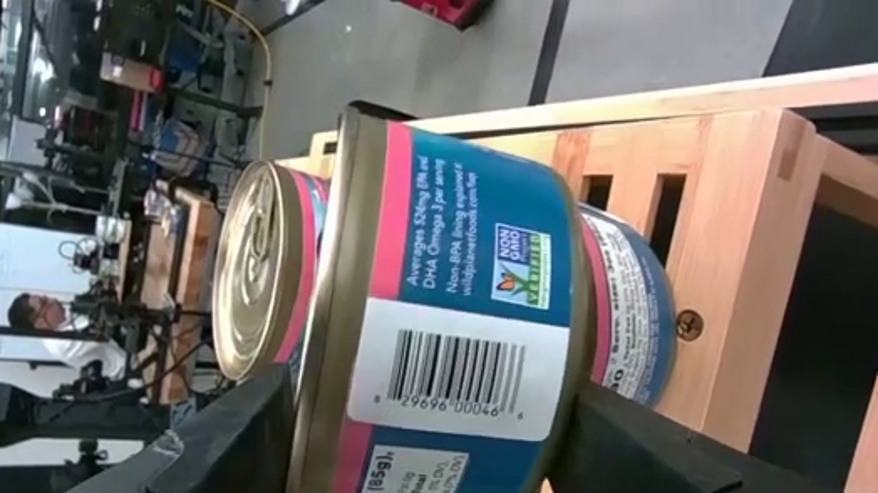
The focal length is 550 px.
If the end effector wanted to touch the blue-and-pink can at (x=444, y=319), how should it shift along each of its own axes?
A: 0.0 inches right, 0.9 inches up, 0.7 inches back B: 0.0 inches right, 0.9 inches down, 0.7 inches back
A
